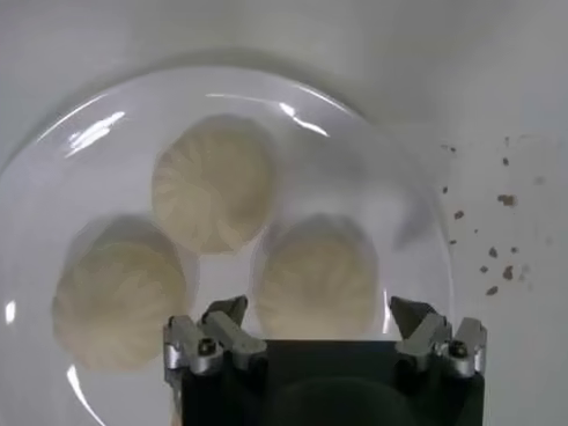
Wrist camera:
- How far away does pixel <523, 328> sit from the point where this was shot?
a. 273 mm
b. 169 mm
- a
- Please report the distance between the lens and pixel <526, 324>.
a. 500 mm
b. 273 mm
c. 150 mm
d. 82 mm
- b
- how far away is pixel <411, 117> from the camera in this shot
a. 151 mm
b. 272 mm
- b
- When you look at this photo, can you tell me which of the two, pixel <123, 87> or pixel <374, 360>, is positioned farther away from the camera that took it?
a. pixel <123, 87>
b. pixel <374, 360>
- a
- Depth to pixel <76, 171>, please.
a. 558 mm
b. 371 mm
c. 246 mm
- c
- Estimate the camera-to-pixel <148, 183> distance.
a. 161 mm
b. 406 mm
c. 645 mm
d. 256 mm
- d
